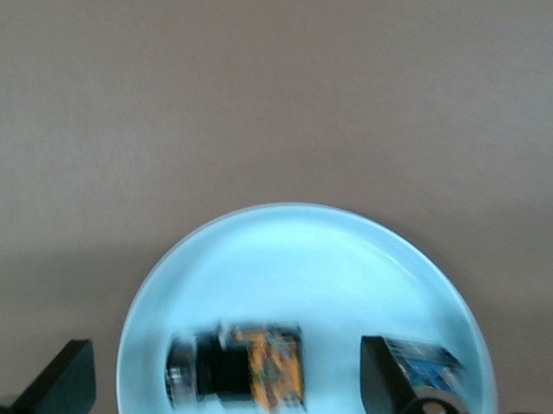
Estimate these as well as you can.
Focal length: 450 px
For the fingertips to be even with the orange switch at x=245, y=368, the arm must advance 5.1 centimeters.
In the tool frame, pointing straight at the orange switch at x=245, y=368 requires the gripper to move down.
